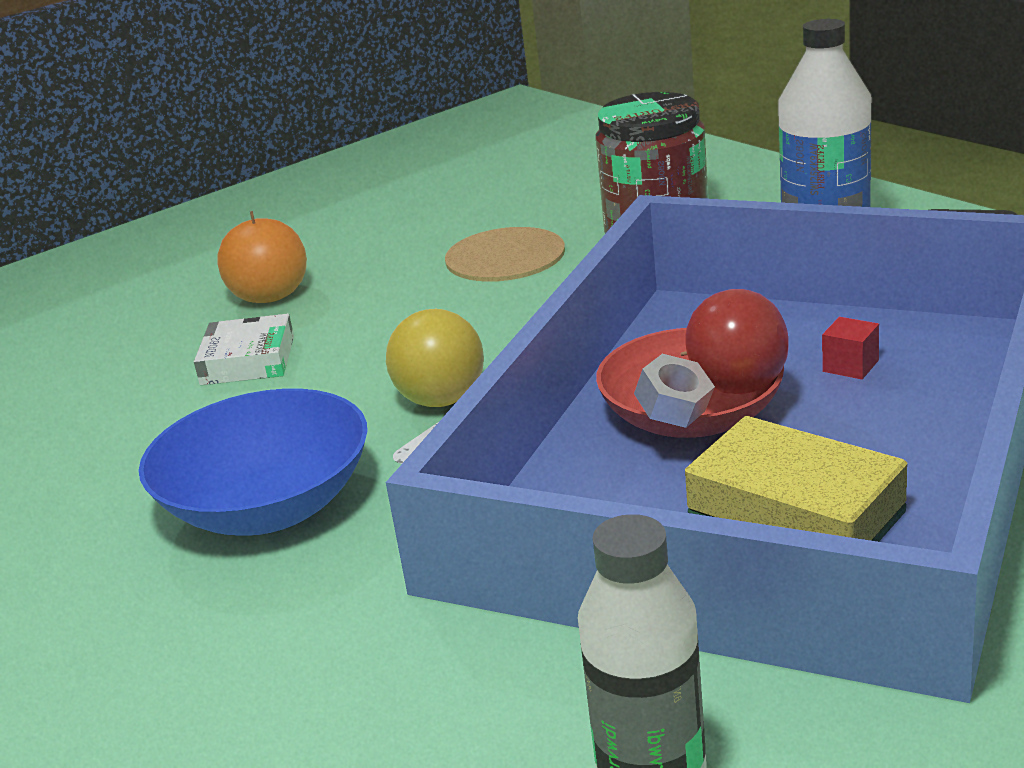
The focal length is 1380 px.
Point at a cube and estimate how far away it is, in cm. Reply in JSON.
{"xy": [850, 347], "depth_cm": 89.9}
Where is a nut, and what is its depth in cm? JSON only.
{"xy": [674, 390], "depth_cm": 80.9}
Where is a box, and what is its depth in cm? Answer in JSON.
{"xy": [244, 349], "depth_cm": 101.4}
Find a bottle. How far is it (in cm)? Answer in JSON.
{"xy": [640, 652], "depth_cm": 56.2}
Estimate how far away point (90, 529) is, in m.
0.865
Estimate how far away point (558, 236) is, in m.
1.171
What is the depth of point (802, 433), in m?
0.794
